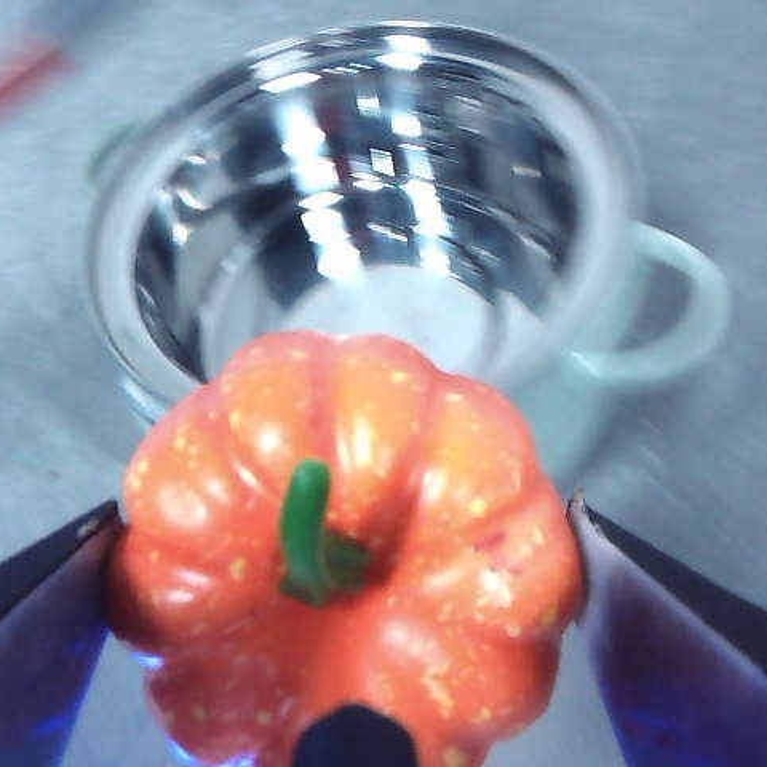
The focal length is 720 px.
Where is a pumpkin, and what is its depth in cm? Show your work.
Location: (347, 545)
Edges: (117, 547), (577, 551)
Span in the image = √((577 - 117)² + (551 - 547)²) = 460 px
Real span ≈ 6.6 cm
Distance = focal length · real span / span in the image = 720 · 6.6 / 460 = 10.3 cm
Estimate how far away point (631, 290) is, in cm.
28.3
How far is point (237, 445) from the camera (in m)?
0.103
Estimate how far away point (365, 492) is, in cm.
9.9
